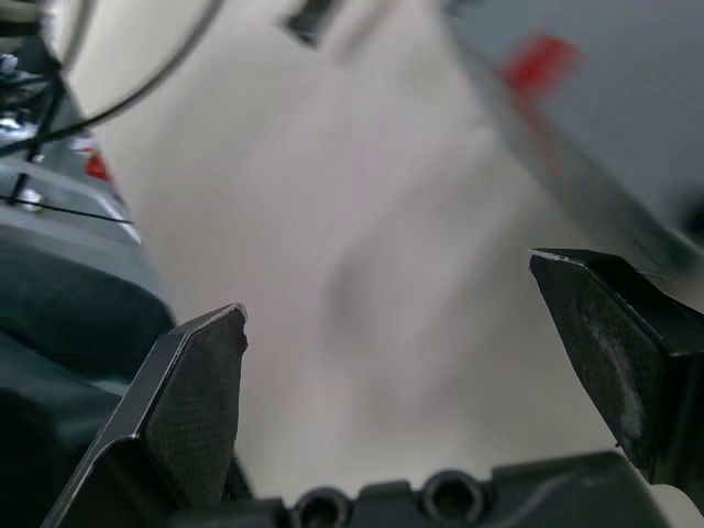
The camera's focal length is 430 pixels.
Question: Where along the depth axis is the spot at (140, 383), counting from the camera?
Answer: It's roughly 6.9 cm from the lens.

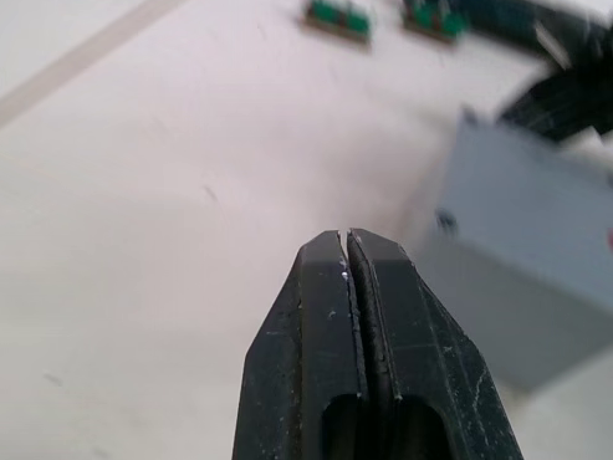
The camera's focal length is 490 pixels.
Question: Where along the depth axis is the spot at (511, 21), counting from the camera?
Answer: It's roughly 35.9 cm from the lens.

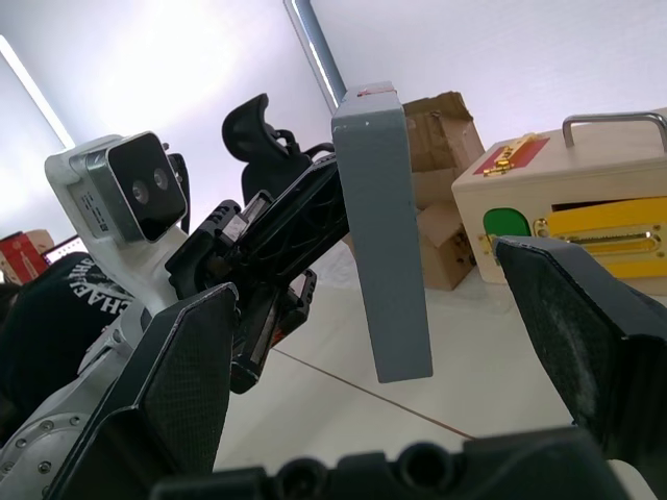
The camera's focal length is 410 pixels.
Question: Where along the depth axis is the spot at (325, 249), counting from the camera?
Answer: It's roughly 15.9 cm from the lens.

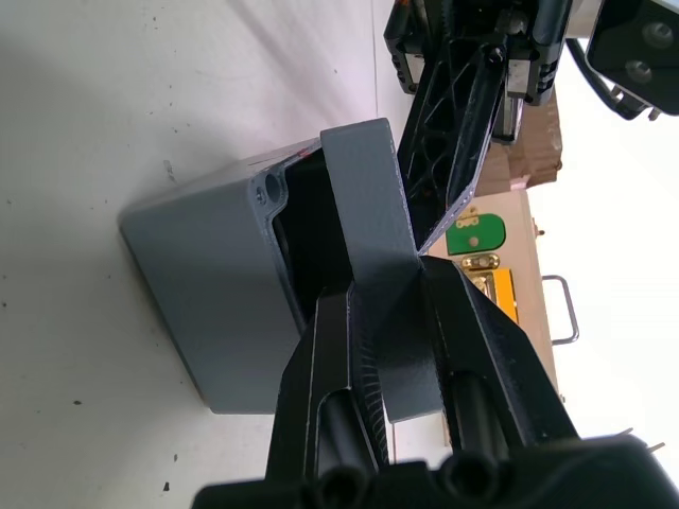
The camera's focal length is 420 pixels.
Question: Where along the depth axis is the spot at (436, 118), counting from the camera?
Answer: It's roughly 12.5 cm from the lens.

